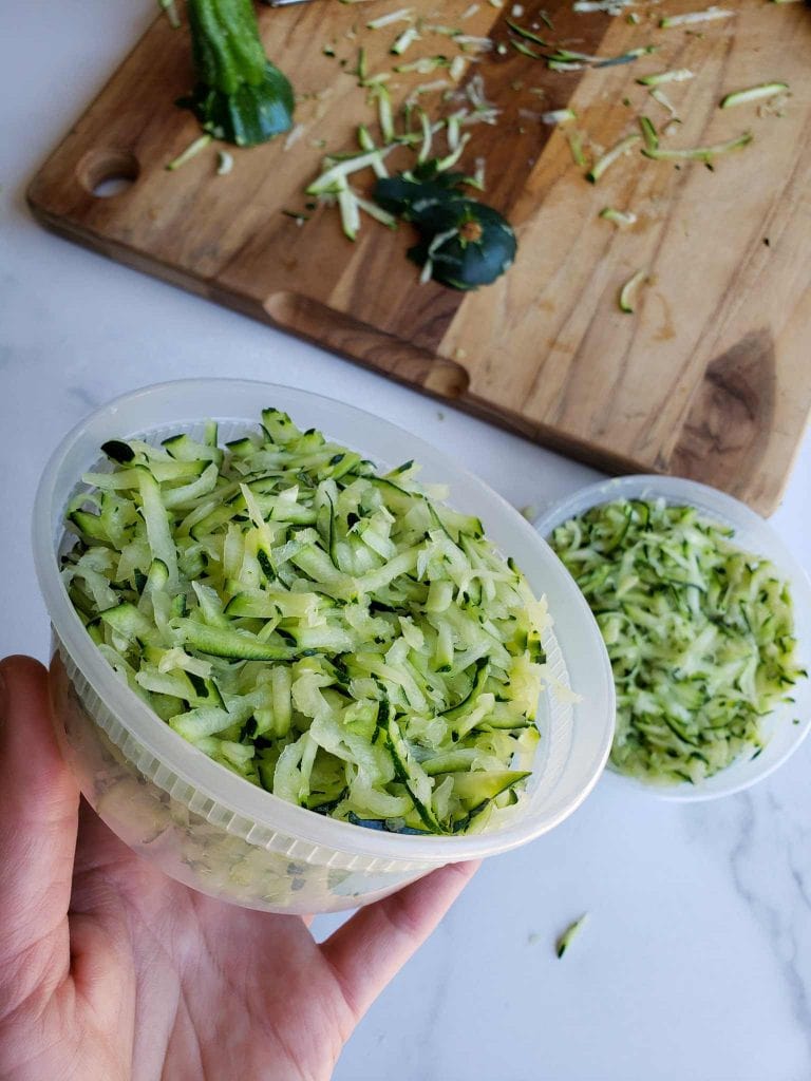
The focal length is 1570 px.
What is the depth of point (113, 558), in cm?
31.4
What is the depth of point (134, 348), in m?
0.48
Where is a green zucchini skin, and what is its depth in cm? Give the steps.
Position in the image: (450, 229)
Edges: (380, 177), (503, 272)
Size in the image = sqrt((503 - 380)**2 + (272 - 177)**2) = 155 px
Actual size ~ 4.8 cm
Distance from the camera = focal length * actual size / size in the image = 1570 * 4.8 / 155 = 48.6 cm
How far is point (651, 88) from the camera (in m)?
0.53
